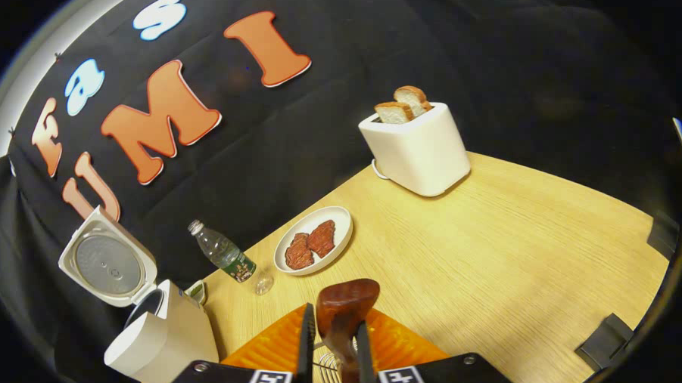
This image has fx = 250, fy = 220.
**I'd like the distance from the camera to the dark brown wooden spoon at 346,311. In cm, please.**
roughly 10.5 centimeters

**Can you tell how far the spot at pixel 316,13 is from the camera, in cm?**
roughly 55.6 centimeters

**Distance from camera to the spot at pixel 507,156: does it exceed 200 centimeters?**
no

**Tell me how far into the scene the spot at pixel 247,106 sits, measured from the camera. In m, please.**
roughly 0.606 meters

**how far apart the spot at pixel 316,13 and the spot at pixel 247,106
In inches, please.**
roughly 15.9 inches

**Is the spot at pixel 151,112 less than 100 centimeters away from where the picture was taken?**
yes

